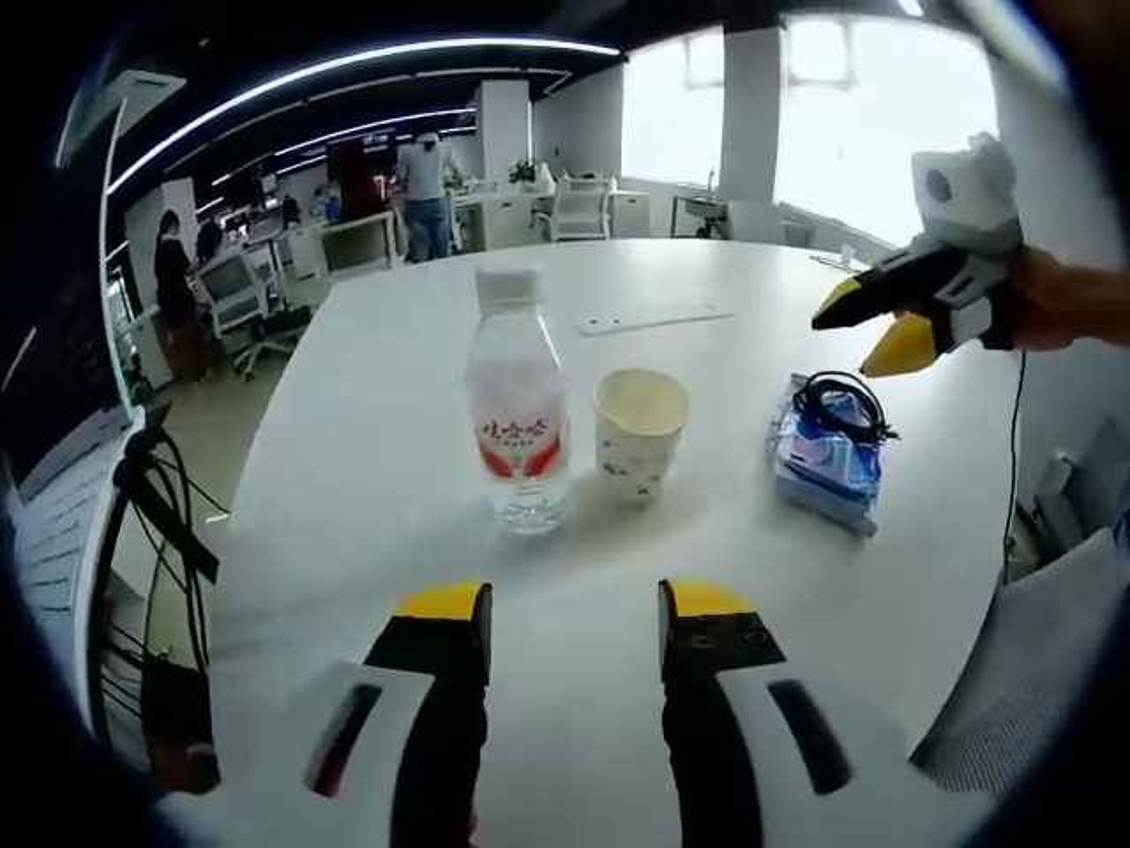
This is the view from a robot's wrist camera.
Which would a tape measure from the camera show a smaller reading for, the paper cup seen at (641, 405) or the bottle seen at (516, 378)? Answer: The bottle
If the gripper traveled in a straight line from the camera to each object, which trip would be longer, the bottle seen at (516, 378) or the paper cup seen at (641, 405)? Answer: The paper cup
